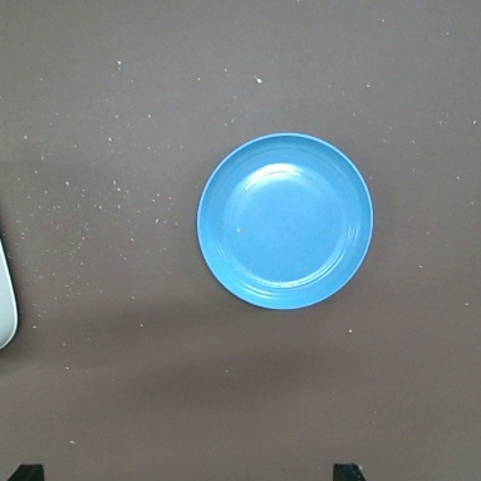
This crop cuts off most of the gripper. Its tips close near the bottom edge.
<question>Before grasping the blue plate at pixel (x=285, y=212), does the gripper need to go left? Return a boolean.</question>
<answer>false</answer>
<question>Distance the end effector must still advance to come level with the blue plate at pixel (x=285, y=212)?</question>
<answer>40.7 centimetres</answer>
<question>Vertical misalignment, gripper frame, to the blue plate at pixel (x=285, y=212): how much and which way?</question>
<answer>up: 11.6 centimetres</answer>
